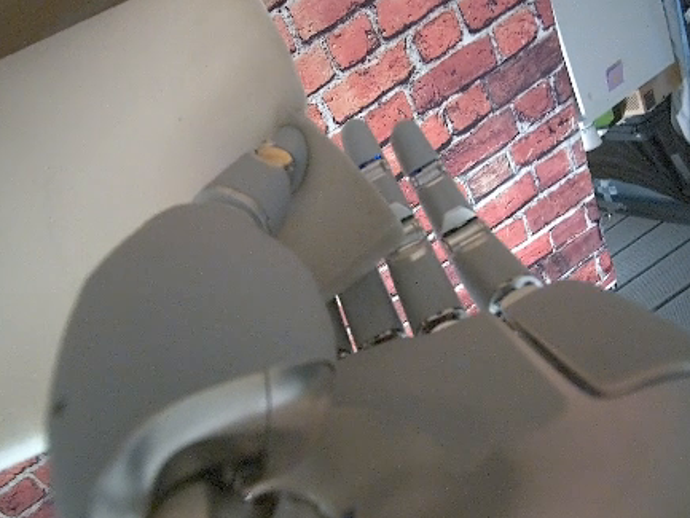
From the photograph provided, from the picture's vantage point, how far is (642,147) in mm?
1639

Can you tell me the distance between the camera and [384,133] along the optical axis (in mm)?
681

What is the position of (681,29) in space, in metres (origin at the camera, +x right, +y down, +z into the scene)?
(1.302, -0.818, 1.418)

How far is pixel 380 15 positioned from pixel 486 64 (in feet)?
0.73

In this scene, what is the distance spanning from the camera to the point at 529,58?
2.305ft

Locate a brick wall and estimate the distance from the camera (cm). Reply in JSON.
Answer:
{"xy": [470, 58], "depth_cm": 67.8}

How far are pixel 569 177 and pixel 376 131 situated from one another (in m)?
0.45

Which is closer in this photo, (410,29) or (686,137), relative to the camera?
(410,29)

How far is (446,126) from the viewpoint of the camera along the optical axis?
27.68 inches

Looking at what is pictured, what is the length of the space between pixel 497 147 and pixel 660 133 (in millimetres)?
1427

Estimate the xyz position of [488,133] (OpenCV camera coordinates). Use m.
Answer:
(0.288, -0.234, 0.725)

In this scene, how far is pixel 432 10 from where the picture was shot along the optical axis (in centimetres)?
64.5

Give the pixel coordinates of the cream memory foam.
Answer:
(26, 265)

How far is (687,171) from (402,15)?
5.662 ft

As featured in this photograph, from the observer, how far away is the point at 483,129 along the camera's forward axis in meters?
0.72

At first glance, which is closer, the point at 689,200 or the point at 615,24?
the point at 615,24

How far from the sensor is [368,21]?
0.63m

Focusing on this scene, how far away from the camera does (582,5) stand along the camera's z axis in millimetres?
1345

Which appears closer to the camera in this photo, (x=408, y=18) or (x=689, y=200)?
(x=408, y=18)
